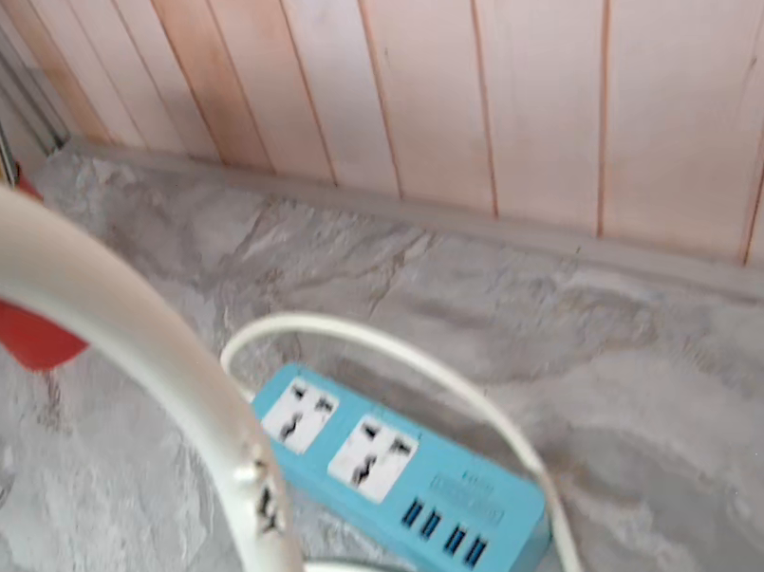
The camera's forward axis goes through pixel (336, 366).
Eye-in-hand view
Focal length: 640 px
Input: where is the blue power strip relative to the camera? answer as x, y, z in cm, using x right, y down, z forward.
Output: (6.2, 6.3, 28.1)
